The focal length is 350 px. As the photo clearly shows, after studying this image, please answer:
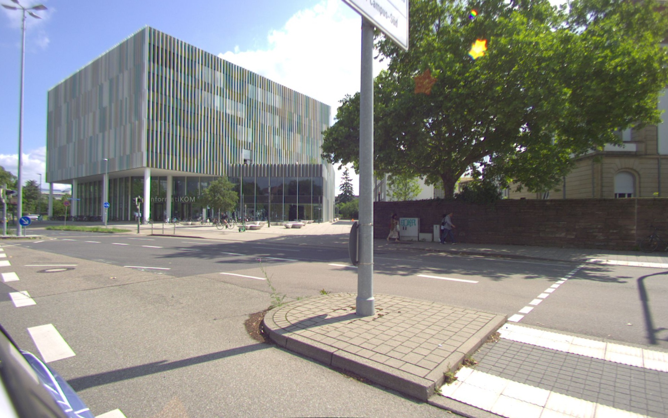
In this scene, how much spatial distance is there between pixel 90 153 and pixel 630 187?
74.6m

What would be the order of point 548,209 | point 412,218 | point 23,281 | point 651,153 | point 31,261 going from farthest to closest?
1. point 651,153
2. point 412,218
3. point 548,209
4. point 31,261
5. point 23,281

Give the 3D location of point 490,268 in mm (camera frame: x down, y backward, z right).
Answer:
(1720, -10103, 4692)

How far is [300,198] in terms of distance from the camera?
60.7 meters

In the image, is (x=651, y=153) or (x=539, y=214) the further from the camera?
(x=651, y=153)

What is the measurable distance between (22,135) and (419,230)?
25.3 m

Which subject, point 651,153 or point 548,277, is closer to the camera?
point 548,277

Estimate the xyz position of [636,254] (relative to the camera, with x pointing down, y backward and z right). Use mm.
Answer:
(1811, -13775, 12205)

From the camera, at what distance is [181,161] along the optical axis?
54182 millimetres

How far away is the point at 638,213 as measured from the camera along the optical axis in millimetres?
15220

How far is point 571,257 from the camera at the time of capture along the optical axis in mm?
13627

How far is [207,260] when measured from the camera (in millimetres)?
11466

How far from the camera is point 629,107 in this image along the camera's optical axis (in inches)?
489

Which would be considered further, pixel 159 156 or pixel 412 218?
pixel 159 156

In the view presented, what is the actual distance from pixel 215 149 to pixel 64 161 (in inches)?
1380

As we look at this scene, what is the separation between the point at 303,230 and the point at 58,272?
2503cm

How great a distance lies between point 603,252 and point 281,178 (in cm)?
5087

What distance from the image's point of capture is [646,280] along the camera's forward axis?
8263 millimetres

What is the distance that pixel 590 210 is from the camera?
16107 mm

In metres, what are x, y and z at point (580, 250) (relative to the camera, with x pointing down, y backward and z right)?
(1.83, -15.25, 11.04)

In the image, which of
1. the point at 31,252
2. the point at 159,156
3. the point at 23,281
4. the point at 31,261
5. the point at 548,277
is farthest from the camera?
the point at 159,156

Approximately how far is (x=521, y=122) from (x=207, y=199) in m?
34.0

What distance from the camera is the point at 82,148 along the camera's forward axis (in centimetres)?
6383
